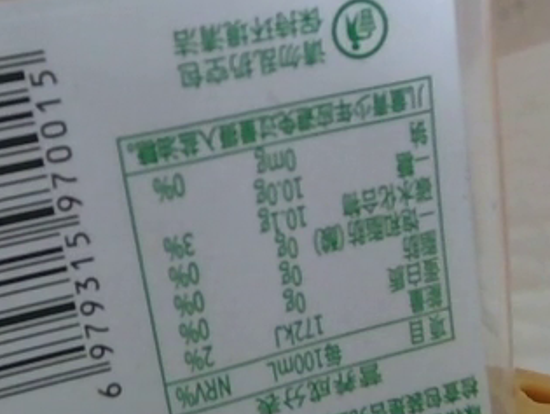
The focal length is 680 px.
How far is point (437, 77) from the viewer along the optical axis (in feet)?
0.209

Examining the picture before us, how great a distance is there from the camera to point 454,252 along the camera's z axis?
6.9 centimetres

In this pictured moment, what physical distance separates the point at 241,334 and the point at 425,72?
0.096ft

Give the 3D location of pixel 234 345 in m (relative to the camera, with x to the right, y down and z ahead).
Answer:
(-0.004, 0.012, 0.063)

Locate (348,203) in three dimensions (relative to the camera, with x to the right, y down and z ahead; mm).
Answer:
(7, 0, 63)

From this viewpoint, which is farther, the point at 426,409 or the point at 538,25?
the point at 538,25

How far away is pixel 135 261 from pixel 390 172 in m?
0.025

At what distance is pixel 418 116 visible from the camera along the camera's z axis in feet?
0.209

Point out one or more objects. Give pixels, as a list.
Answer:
- clear bottle (135, 168)

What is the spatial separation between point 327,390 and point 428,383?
1.0cm

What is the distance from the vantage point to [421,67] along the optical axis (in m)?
0.063

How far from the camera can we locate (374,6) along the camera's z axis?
60 mm

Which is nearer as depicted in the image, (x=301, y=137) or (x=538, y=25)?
(x=301, y=137)

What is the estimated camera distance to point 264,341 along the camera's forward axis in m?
0.064

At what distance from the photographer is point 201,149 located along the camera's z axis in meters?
0.058

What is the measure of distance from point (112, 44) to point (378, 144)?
0.025m

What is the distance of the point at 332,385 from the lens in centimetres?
6.6
